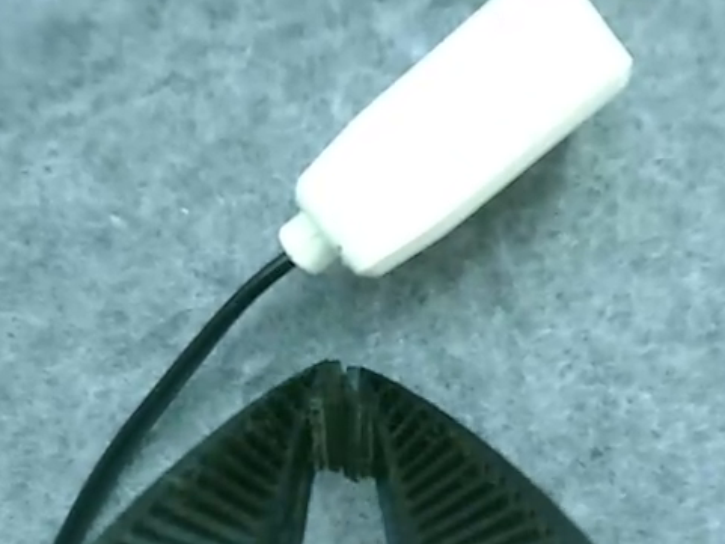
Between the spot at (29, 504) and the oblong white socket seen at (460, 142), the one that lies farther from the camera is the spot at (29, 504).
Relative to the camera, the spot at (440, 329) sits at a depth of 12.5 centimetres.
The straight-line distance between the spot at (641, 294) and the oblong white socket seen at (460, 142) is 5.0 centimetres.
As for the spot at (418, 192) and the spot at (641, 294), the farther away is the spot at (641, 294).
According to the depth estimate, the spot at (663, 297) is 12.0 centimetres from the camera.
